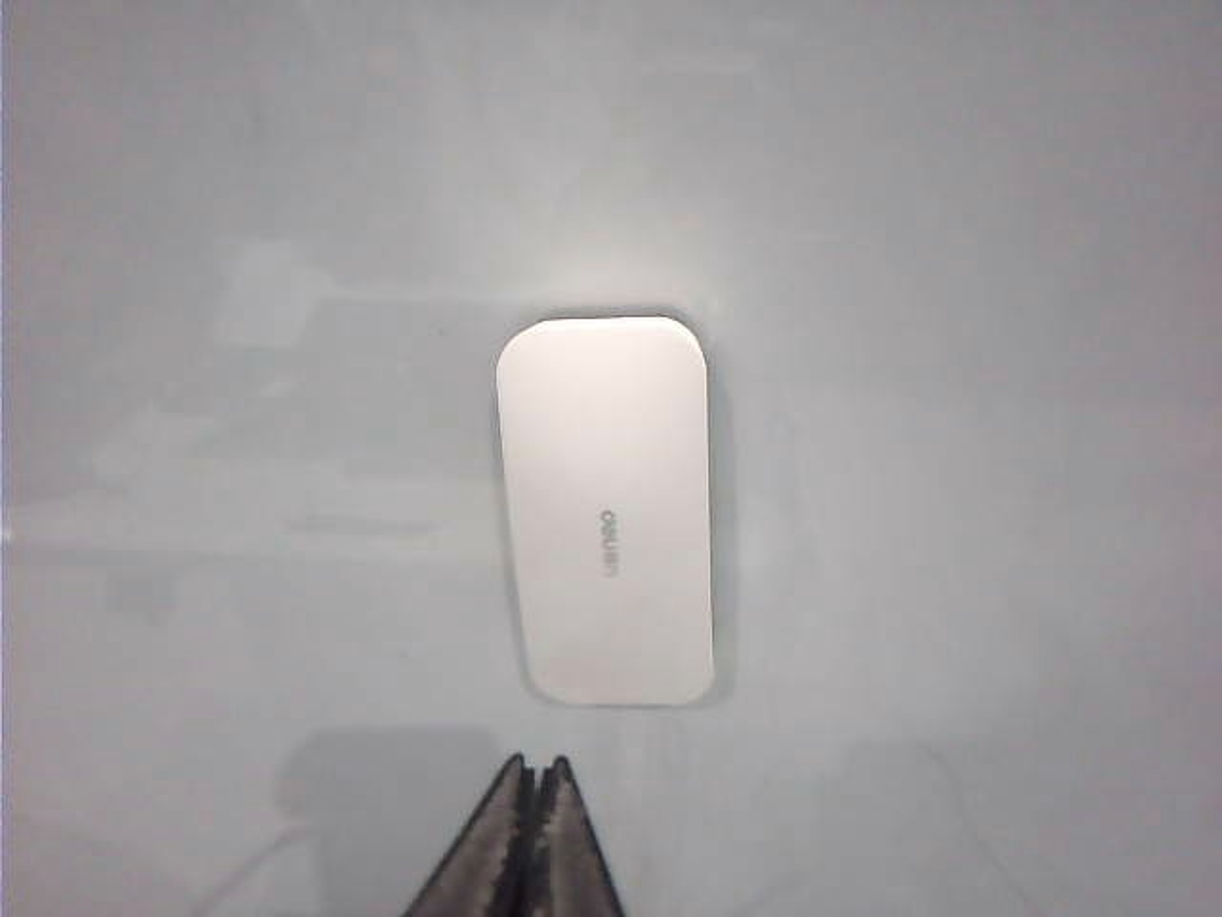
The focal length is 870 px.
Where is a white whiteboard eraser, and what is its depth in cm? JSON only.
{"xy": [600, 396], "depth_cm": 24.9}
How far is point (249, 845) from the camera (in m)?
0.343
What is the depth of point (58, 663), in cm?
32.1
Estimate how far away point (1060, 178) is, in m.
0.245
